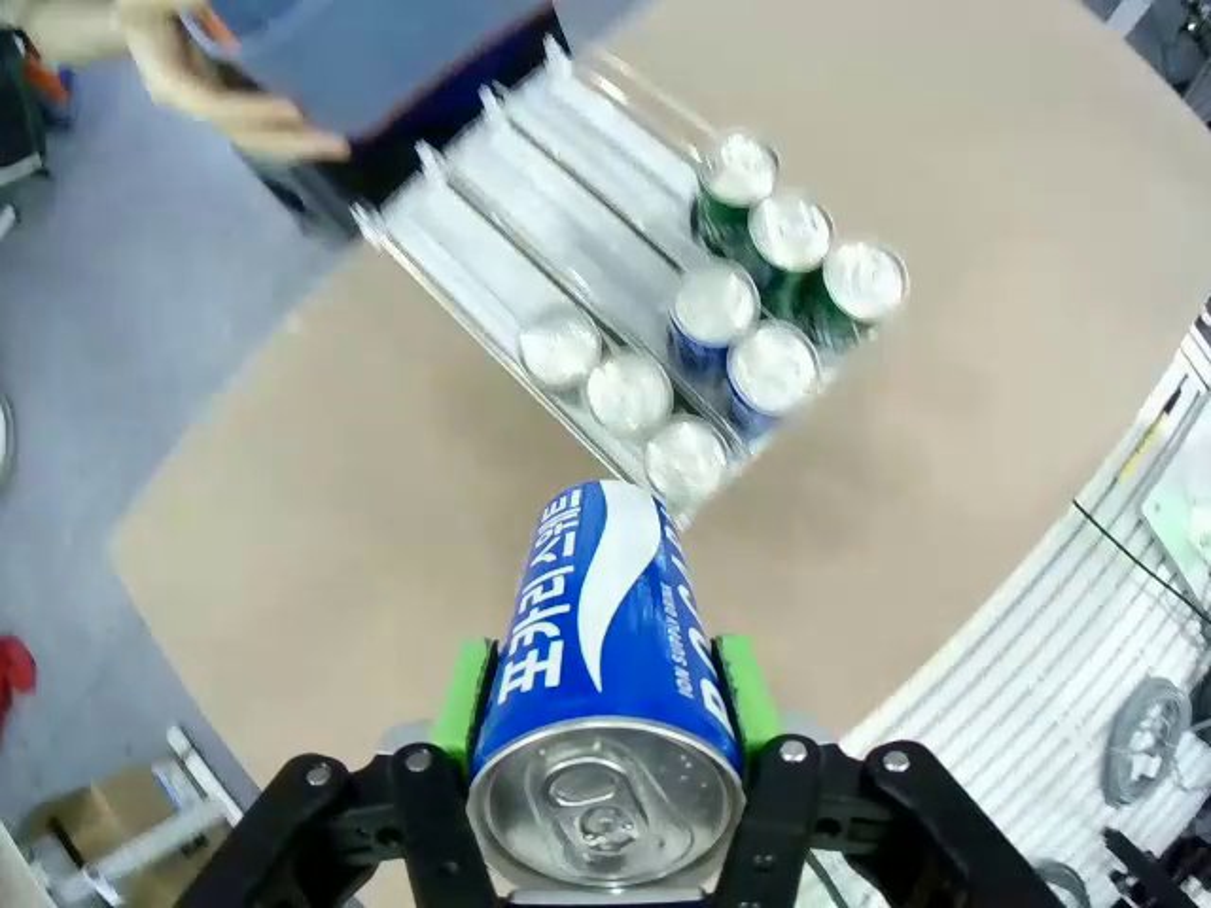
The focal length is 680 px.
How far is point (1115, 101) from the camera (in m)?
0.491
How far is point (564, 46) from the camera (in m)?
0.554
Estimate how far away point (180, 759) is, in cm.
141.6
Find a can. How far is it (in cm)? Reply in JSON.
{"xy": [608, 751], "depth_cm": 10.1}
